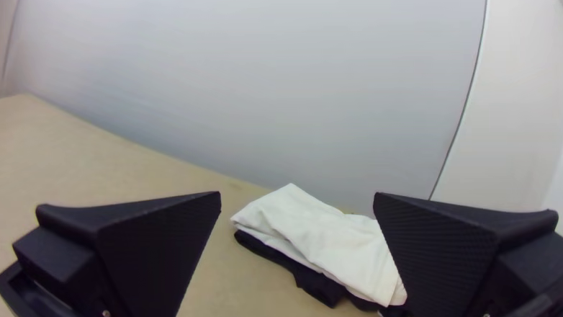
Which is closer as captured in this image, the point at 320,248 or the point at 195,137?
the point at 320,248

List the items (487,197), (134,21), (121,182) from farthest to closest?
(487,197)
(134,21)
(121,182)

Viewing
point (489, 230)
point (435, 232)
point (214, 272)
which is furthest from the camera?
point (214, 272)

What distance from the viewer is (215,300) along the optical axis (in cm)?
25.4

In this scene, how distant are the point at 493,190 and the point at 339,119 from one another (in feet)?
2.463

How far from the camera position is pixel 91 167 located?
390 mm

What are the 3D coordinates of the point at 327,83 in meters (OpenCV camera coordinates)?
(0.116, -0.187, 0.595)

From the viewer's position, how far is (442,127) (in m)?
0.639

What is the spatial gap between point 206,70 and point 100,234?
601 millimetres

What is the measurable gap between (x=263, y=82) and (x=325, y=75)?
0.158 meters

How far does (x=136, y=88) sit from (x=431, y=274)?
0.721m

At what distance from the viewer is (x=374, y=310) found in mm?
284

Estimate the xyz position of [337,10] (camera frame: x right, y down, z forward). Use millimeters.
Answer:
(137, -373, 534)

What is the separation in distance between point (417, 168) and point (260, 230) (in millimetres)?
552

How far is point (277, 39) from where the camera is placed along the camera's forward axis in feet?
1.829

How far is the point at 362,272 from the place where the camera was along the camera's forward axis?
285 mm

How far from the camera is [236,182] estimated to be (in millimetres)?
574

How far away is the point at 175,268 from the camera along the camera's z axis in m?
0.072

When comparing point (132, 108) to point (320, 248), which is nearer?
point (320, 248)

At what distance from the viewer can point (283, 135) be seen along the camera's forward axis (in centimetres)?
63.3

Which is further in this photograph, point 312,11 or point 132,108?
point 132,108

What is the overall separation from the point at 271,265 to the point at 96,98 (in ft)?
2.226

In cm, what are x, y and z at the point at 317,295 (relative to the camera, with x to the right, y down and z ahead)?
(4.5, 18.7, 29.8)
